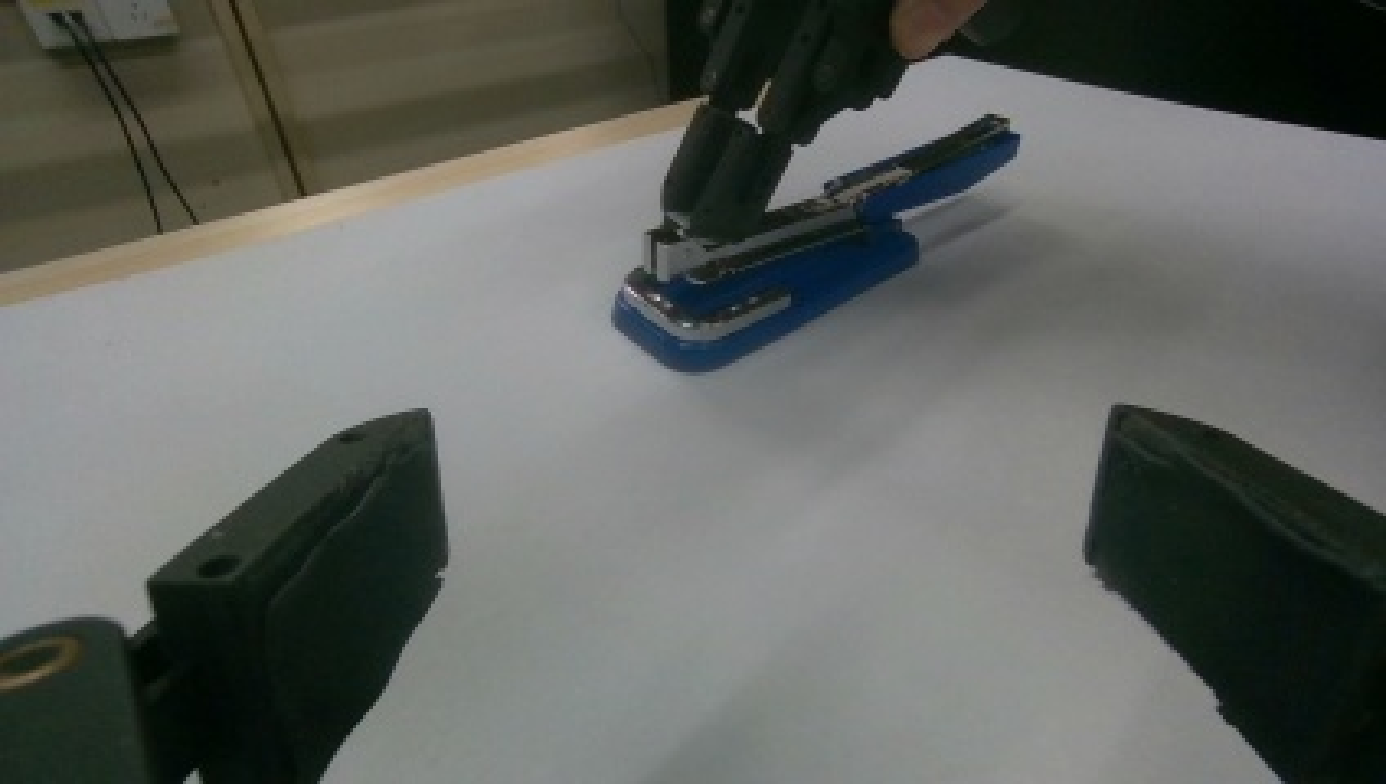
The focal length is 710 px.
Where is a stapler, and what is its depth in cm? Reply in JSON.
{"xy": [746, 269], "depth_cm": 26.3}
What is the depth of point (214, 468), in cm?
21.7
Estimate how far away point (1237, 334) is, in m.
0.267
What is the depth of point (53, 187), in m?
1.074
